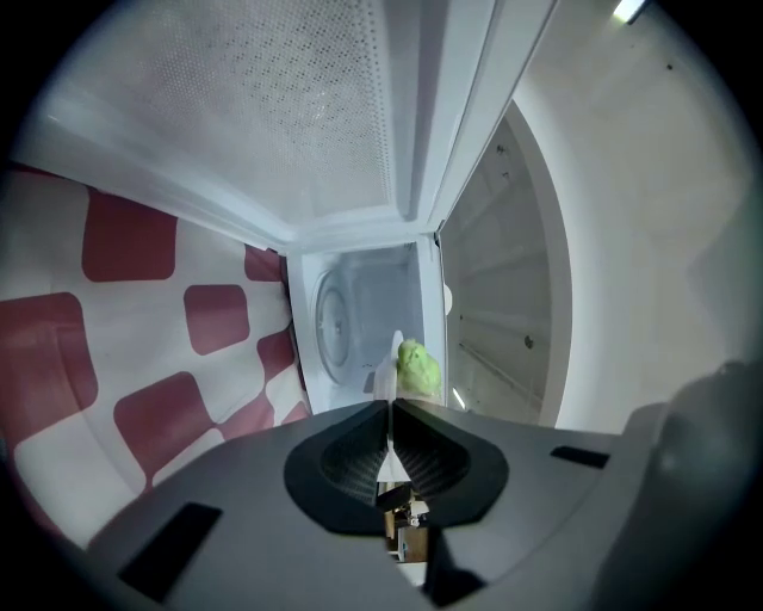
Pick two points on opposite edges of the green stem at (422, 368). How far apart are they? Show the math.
Real span ≈ 2.8 cm
Edge pixels: (397, 368), (439, 368)
Span in the image = 439 - 397 = 42 px
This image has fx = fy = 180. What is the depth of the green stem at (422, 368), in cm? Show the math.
Depth = focal length · real span / span in the image = 180 · 2.8 / 42 = 12.0 cm
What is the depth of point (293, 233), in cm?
20.5
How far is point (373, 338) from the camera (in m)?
0.54
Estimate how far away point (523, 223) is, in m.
2.22
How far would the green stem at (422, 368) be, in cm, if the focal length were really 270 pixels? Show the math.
Depth = focal length · real span / span in the image = 270 · 2.8 / 42 = 18.0 cm
